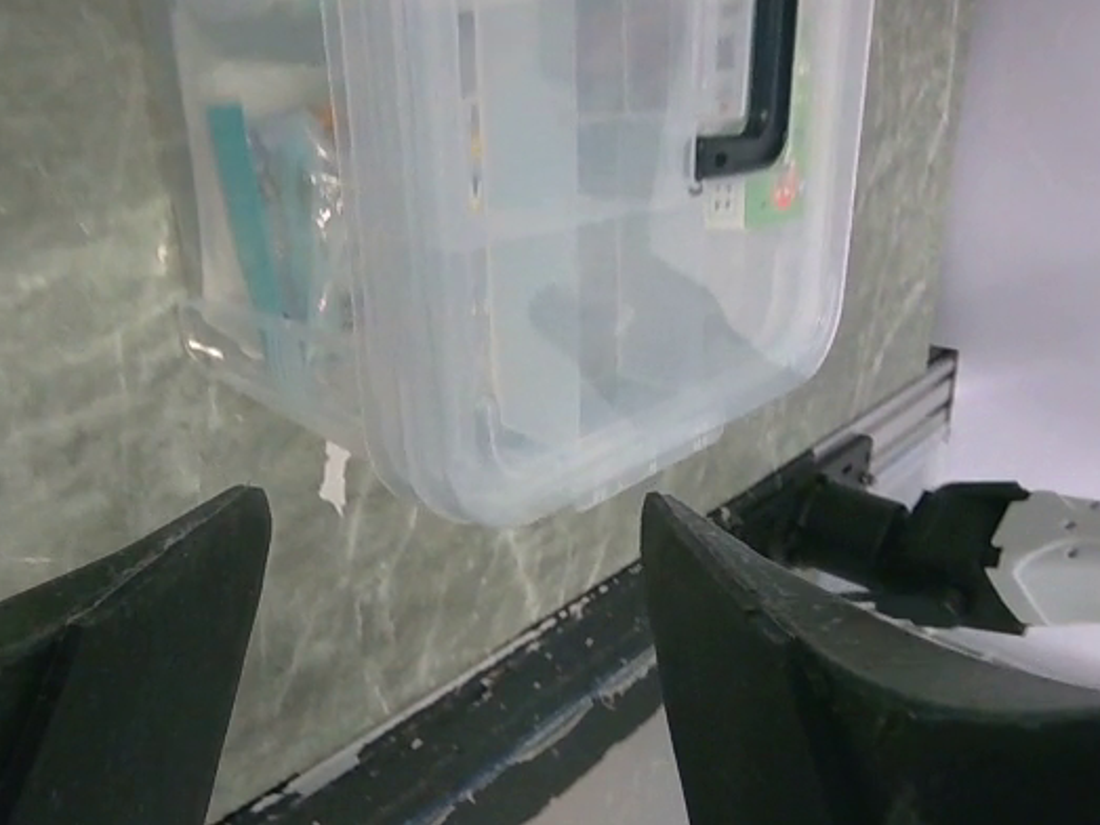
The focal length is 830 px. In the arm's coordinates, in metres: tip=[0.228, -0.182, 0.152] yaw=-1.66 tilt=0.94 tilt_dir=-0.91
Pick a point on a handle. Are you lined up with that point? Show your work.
Handle: pixel (751, 148)
Where the gripper would land, going straight down: (416, 477)
Gap right in the picture ~ 0.108 m
Gap up in the picture ~ 0.063 m
Picture right, in the arm's axes = (cos(yaw), sin(yaw)) = (cos(-1.66), sin(-1.66)) = (-0.089, -0.996)
Picture up, in the arm's axes = (-sin(yaw), cos(yaw)) = (0.996, -0.089)
Move = gap right * picture right + gap up * picture up = 0.108 * (-0.089, -0.996) + 0.063 * (0.996, -0.089) = (0.053, -0.113) m
Goal = tip + move = (0.228, -0.182) + (0.053, -0.113) = (0.281, -0.295) m
Length of the move = sqrt(0.053**2 + (-0.113)**2) = 0.125 m
Lined up (within 0.02 m)? 0.125 >= 0.02, so no
